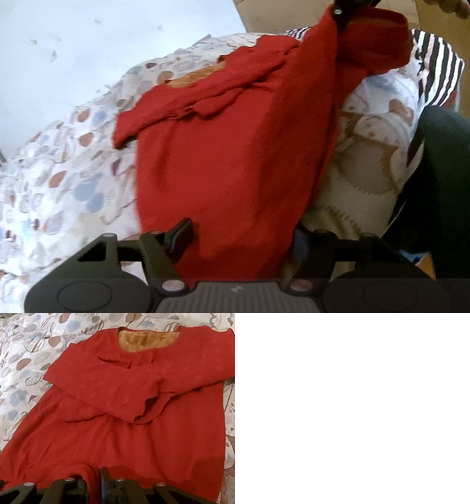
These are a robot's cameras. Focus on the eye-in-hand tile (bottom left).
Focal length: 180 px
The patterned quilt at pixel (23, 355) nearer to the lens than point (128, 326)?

no

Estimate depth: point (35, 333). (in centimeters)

71.1 centimeters

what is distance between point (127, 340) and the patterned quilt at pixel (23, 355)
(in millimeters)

423 millimeters

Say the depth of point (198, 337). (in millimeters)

379 millimeters

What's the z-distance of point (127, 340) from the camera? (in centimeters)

44.9 centimeters

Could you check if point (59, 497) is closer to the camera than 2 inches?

no

